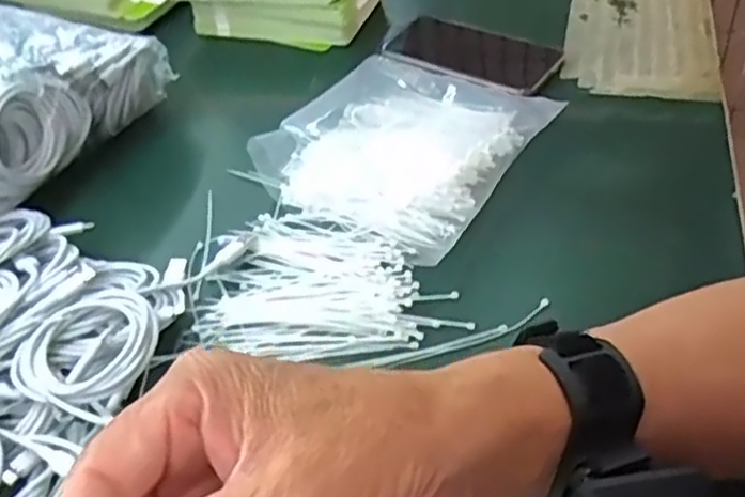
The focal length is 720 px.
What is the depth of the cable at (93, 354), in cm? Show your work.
Edges: (128, 290), (51, 405)
Real size ≈ 8.1 cm
Size in pixels = √((128 − 51)² + (405 − 290)²) = 138 px
Depth = focal length × real size ÷ size in pixels = 720 × 8.1 ÷ 138 = 42.3 cm
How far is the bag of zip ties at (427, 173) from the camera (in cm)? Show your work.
Edges: (248, 153), (565, 105)
Real size ≈ 25.5 cm
Size in pixels = √((565 − 248)² + (153 − 105)²) = 321 px
Depth = focal length × real size ÷ size in pixels = 720 × 25.5 ÷ 321 = 57.2 cm
